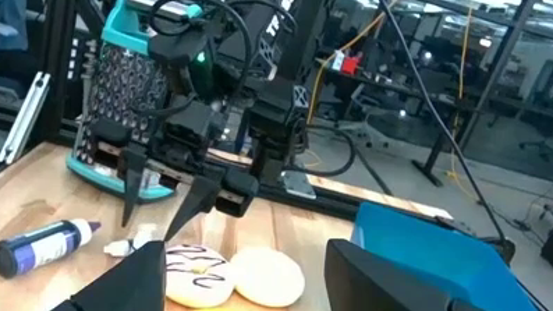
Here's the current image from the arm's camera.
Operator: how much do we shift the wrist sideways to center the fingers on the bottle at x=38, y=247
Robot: For the bottle at x=38, y=247: 171mm left.
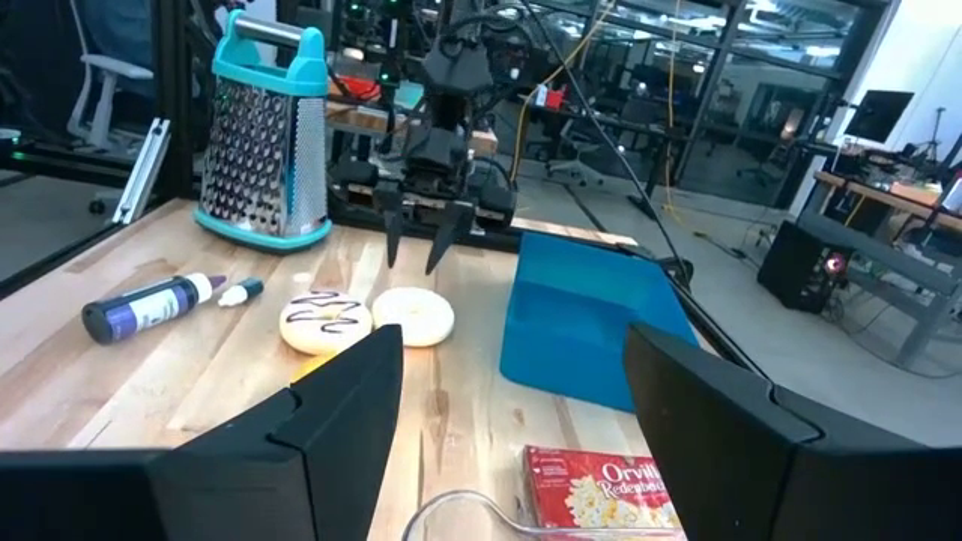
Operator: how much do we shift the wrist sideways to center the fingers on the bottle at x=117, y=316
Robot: For the bottle at x=117, y=316: 294mm left.
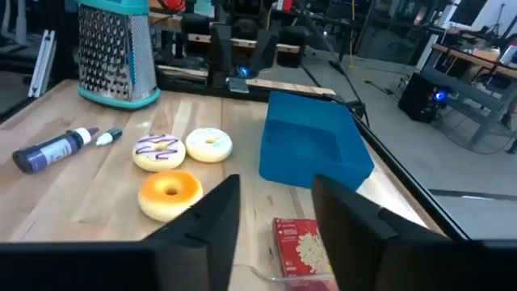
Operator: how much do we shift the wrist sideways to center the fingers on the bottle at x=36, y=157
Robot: For the bottle at x=36, y=157: 309mm left.
